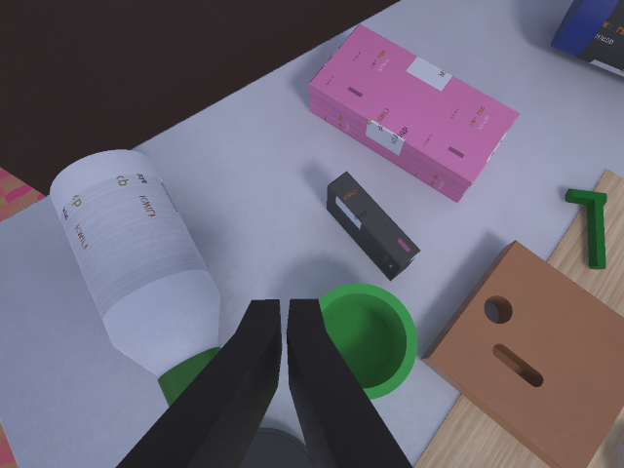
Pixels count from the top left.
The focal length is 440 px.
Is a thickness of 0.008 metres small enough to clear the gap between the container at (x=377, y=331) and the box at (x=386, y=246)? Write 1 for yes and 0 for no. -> 1
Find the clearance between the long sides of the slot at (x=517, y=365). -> 0.007 metres
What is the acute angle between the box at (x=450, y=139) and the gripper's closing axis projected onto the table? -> 37 degrees
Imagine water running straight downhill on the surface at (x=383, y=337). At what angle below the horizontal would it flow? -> 0 degrees
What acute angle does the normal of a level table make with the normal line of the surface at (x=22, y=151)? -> 90 degrees
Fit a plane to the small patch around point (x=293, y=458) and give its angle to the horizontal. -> 0 degrees
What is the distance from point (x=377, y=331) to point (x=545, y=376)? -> 0.078 metres
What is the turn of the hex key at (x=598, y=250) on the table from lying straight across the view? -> 81 degrees
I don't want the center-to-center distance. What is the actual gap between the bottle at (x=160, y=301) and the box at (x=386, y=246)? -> 0.070 metres
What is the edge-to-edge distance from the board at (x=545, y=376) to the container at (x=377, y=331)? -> 0.010 metres
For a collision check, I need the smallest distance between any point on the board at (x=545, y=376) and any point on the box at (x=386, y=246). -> 0.033 metres
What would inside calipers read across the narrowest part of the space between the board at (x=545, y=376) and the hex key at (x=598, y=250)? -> 0.019 metres
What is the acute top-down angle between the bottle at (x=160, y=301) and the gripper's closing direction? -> 61 degrees
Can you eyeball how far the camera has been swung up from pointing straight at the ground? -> 18 degrees
